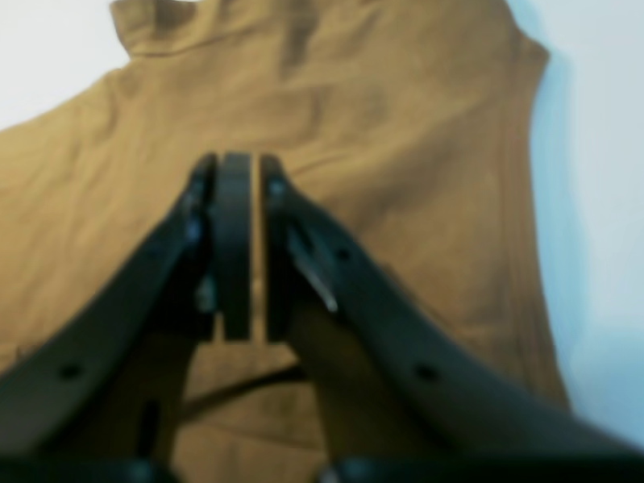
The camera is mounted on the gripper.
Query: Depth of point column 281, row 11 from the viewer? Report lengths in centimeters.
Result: Approximately 23.9 centimeters
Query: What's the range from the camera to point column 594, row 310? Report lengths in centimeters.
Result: Approximately 15.5 centimeters
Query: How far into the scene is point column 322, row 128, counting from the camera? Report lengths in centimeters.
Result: Approximately 21.1 centimeters
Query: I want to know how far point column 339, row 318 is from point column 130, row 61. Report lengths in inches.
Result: Approximately 10.8 inches
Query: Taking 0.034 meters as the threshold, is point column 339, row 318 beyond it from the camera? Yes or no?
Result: Yes
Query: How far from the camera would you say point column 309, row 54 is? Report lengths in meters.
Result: Approximately 0.227 meters
